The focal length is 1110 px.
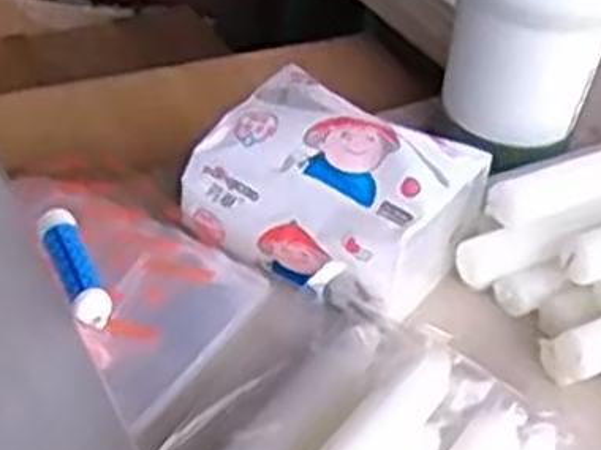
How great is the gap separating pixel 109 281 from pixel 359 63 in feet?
1.410

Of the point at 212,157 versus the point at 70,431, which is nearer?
the point at 70,431

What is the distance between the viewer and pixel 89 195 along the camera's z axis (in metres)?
0.546

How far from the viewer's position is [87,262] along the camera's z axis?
1.603 feet

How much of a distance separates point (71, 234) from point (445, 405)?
185 mm

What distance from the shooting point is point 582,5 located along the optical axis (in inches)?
22.28

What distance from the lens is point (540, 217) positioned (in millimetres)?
526

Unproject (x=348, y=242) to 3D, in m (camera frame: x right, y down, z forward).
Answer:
(0.021, 0.008, 0.493)

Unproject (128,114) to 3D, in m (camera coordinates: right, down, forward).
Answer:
(-0.122, -0.078, 0.798)

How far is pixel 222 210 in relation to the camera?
53.4 cm

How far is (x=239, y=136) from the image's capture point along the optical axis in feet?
1.711

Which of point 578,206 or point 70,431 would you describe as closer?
point 70,431

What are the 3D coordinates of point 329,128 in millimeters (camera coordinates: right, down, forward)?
(13, -44, 511)

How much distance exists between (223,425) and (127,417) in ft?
0.164

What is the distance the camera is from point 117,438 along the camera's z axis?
0.439m

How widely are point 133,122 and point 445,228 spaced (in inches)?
13.69

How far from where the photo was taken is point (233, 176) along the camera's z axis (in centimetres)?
52.5

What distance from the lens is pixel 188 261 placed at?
0.517 metres

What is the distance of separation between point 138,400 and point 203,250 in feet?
0.311

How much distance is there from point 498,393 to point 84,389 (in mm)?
169
